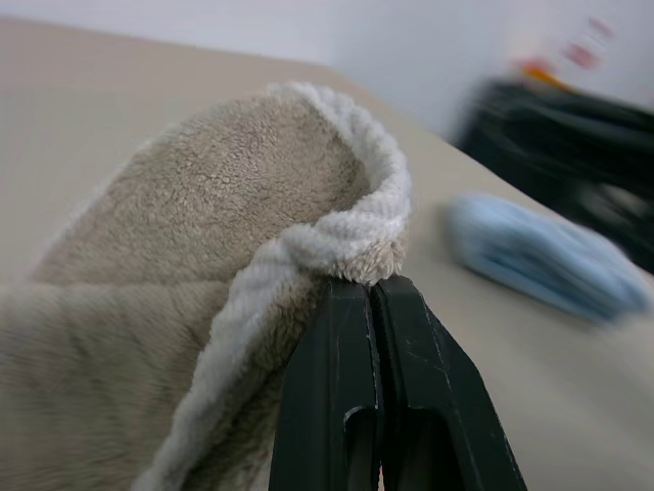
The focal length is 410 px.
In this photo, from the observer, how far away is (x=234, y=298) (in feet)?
0.287

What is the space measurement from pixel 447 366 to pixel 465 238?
280 millimetres

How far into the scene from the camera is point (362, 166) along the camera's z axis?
0.375 ft

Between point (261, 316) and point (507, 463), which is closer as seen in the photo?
point (507, 463)

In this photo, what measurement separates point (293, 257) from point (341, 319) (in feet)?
0.070

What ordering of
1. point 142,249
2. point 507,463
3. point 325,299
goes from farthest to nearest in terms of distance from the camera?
point 142,249
point 325,299
point 507,463

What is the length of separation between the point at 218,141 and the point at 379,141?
1.96 inches

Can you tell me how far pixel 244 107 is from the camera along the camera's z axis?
4.92 inches

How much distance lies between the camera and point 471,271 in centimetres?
33.3

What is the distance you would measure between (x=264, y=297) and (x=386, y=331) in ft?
0.092

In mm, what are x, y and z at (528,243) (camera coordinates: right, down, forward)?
(159, -3, 317)

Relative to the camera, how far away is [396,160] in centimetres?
10.6

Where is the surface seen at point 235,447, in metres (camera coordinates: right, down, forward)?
(-0.018, 0.038, 0.077)

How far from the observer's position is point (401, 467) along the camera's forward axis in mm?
63

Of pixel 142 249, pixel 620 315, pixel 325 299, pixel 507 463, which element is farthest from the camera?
pixel 620 315

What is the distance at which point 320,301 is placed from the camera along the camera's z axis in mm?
75

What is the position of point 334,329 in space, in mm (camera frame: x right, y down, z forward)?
(1, 14, 69)

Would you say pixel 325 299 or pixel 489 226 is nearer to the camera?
pixel 325 299

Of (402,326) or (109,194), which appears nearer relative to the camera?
(402,326)

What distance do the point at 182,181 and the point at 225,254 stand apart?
0.026 m

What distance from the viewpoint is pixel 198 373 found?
0.264 ft

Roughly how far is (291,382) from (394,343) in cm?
1.8

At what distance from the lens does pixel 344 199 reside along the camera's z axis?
0.383ft
